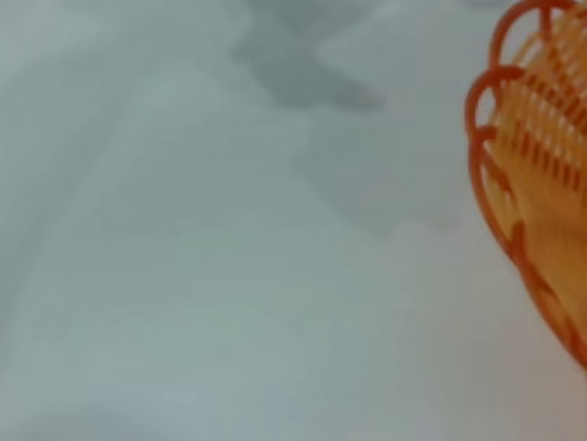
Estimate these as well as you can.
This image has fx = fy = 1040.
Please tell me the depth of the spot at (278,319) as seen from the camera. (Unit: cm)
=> 33.3 cm
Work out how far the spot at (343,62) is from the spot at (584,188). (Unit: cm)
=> 16.0 cm
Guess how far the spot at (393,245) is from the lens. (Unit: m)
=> 0.345 m
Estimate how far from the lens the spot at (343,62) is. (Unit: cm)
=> 41.9 cm
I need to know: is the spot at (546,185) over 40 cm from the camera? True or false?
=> false
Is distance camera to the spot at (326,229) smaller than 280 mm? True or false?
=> false
